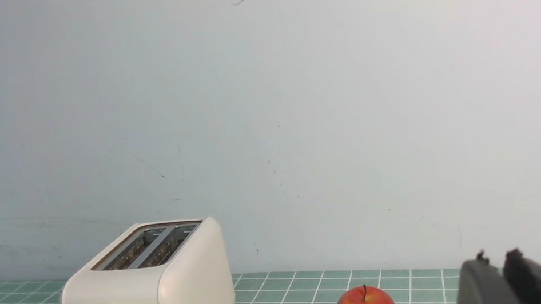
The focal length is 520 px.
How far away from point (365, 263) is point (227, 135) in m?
0.32

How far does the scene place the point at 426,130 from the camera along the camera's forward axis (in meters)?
0.79

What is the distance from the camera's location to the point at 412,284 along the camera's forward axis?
812mm

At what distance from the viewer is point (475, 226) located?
2.675 ft

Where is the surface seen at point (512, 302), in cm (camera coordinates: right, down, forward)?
(4.3, 2.7, 8.9)

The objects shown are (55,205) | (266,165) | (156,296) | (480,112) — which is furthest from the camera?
(55,205)

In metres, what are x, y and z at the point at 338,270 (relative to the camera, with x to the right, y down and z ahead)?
(0.118, 0.206, 0.894)

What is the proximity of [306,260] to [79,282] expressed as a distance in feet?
1.44

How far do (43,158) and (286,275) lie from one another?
498mm

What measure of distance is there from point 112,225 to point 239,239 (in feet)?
0.81

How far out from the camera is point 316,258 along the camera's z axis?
89.9 centimetres

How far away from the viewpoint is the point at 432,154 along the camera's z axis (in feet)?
2.63

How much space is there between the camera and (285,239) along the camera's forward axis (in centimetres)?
90.5

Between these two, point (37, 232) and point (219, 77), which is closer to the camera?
point (219, 77)

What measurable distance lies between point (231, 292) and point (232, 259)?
0.635 ft

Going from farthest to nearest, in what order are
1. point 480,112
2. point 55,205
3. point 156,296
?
point 55,205
point 480,112
point 156,296

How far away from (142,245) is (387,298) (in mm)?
317

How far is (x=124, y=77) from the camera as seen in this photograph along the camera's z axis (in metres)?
0.90

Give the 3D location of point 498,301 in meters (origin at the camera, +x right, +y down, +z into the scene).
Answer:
(0.040, 0.027, 0.090)

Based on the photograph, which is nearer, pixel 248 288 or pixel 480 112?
pixel 480 112

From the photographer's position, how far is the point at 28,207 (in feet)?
3.36

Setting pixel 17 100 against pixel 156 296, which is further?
pixel 17 100

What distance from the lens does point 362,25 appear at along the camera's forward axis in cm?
77.4
